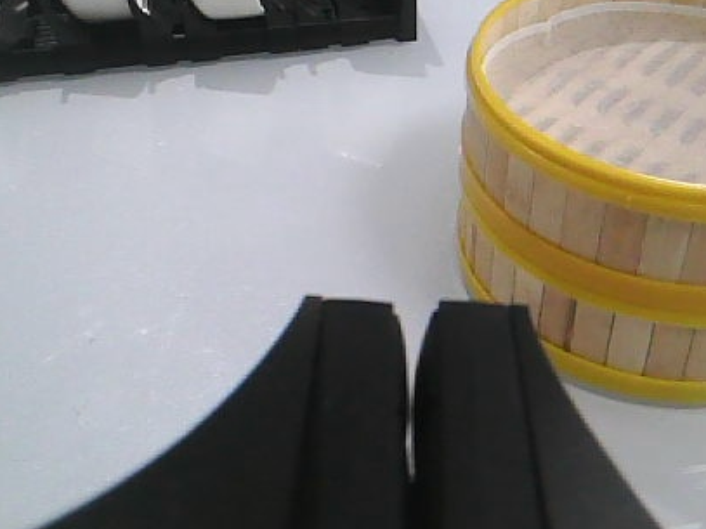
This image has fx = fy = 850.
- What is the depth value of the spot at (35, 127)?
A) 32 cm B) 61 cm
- B
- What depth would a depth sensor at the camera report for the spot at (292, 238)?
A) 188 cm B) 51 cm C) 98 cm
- B
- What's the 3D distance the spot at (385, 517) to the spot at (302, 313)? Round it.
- 4 cm
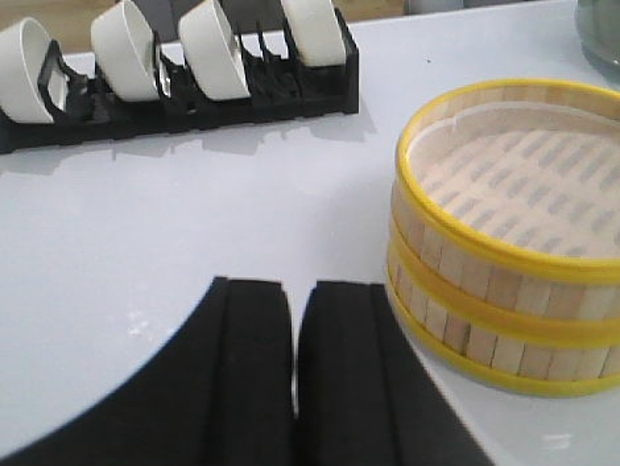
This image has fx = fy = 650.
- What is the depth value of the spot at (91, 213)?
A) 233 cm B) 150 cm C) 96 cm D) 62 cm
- D
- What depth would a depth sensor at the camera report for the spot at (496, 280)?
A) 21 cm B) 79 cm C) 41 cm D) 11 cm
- C
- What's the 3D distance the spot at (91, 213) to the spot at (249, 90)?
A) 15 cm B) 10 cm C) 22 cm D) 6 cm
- C
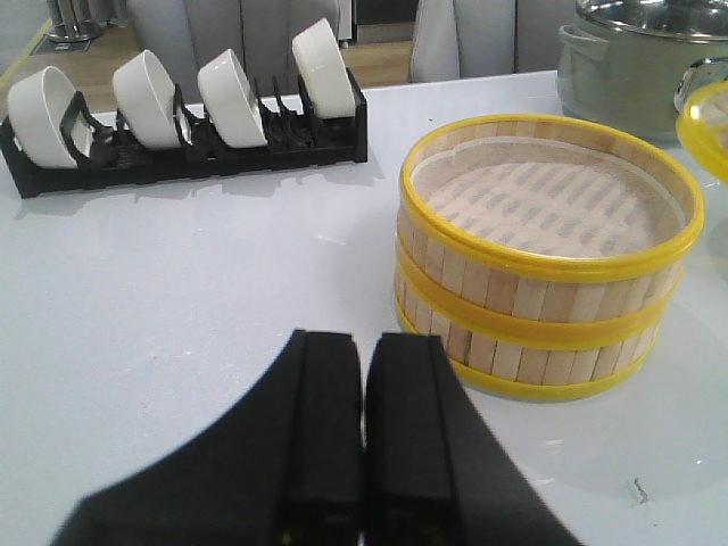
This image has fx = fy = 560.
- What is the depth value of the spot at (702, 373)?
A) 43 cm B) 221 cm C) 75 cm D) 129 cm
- A
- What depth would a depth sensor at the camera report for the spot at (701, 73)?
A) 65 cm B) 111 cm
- A
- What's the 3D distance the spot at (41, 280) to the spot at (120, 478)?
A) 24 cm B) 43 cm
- A
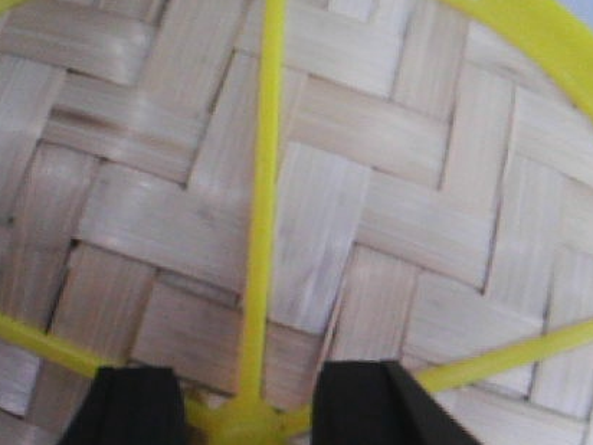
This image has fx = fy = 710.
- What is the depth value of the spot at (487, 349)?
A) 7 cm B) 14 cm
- B
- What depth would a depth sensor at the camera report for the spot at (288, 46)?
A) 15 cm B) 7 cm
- A
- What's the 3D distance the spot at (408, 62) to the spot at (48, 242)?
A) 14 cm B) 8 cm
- B
